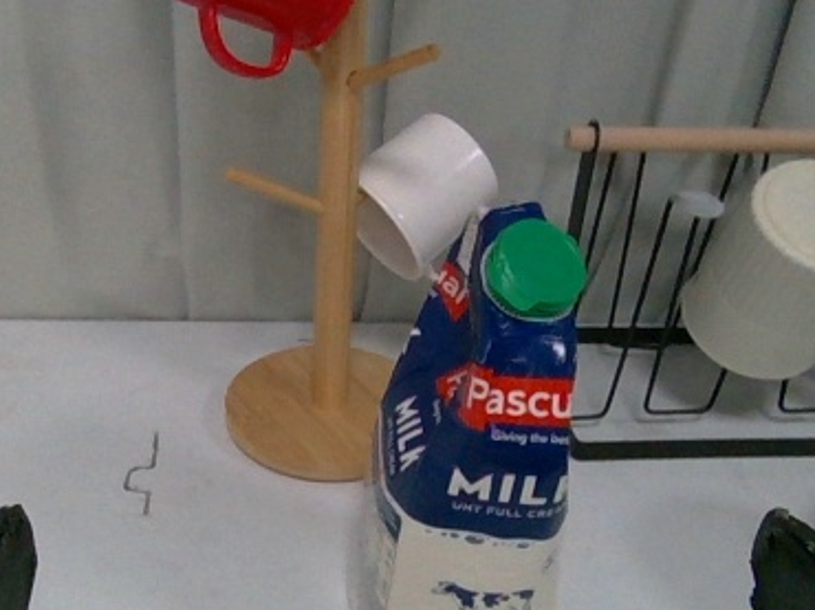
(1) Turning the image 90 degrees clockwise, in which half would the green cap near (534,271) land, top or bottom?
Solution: bottom
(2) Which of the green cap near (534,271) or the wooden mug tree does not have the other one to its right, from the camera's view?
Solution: the green cap
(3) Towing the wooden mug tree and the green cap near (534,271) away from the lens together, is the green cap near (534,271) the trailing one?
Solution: yes
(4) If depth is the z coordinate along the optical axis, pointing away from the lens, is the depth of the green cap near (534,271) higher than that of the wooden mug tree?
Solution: no
